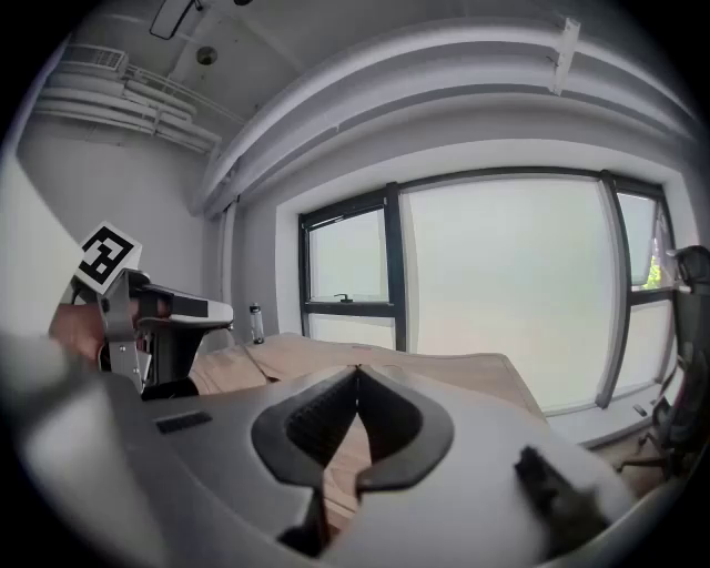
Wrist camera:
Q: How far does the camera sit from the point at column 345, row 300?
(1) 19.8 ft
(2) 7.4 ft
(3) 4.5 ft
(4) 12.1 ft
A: (3)
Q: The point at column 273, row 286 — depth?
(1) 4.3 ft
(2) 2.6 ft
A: (1)
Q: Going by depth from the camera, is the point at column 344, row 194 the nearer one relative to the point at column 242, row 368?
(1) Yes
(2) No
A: (2)
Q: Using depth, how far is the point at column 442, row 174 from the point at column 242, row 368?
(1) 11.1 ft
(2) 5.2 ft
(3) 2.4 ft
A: (2)
